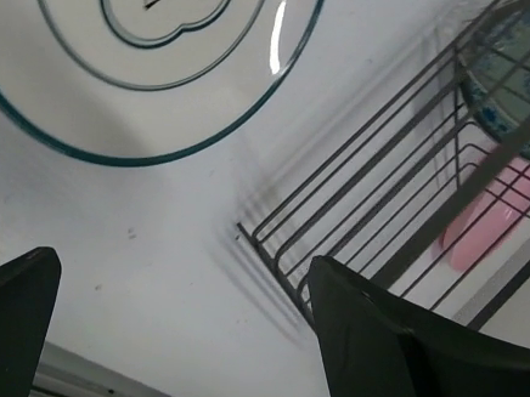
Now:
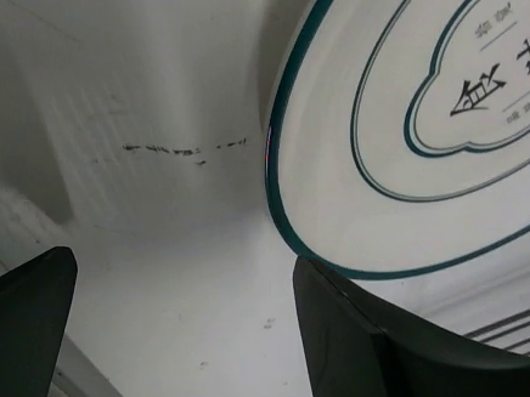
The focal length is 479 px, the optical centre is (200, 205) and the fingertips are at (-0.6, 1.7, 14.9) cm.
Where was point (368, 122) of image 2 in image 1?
[78, 37]
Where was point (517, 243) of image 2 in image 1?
[296, 88]
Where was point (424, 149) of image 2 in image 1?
[147, 43]
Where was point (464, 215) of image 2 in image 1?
[228, 81]
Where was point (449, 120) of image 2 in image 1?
[149, 13]
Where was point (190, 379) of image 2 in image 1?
[101, 308]
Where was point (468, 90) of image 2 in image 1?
out of view
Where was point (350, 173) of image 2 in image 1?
[92, 83]
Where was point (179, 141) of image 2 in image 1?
out of view
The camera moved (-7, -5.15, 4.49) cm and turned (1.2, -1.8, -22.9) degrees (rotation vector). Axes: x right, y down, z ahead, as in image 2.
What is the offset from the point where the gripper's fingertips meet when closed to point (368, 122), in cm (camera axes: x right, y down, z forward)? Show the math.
In image 1: (78, 37)
Lens distortion: small
Corrected for the turn = (78, 37) rotated by (-1.2, 1.8, 22.9) degrees = (166, 18)
Disparity in x = 166 - 368 = -202 px
Pixels from centre = 166 - 200 = -34 px
Depth = (focal length * move right - pixels from centre * move ahead) / disparity = (479 * (-7) - (-34) * 4.49) / (-202) = (-3353 - (-152.66)) / (-202) = -3200.34 / (-202) = 15.8 cm
Right of the camera = (x - centre x) * depth / focal length = (368 - 200) * 15.8 / 479 = 5.5 cm
Down from the camera = (y - centre y) * depth / focal length = (122 - 205) * 15.8 / 479 = -2.7 cm
From the fingertips = (right, down, depth) - fingertips = (5.5, -2.7, 15.8) - (-0.6, 1.7, 14.9) = (6.1, -4.4, 0.9) cm
Would the fingertips close on that exact spot? no
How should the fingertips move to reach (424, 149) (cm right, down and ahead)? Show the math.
In image 1: (147, 43)
Lens distortion: small
Corrected for the turn = (147, 43) rotated by (-1.2, 1.8, 22.9) degrees = (227, 49)
Disparity in x = 227 - 424 = -197 px
Pixels from centre = 227 - 200 = 27 px
Depth = (focal length * move right - pixels from centre * move ahead) / disparity = (479 * (-7) - 27 * 4.49) / (-197) = (-3353 - 121.23) / (-197) = -3474.23 / (-197) = 17.6 cm
Right of the camera = (x - centre x) * depth / focal length = (424 - 200) * 17.6 / 479 = 8.2 cm
Down from the camera = (y - centre y) * depth / focal length = (149 - 205) * 17.6 / 479 = -2.1 cm
From the fingertips = (right, down, depth) - fingertips = (8.2, -2.1, 17.6) - (-0.6, 1.7, 14.9) = (8.8, -3.8, 2.7) cm
Would the fingertips close on that exact spot? no
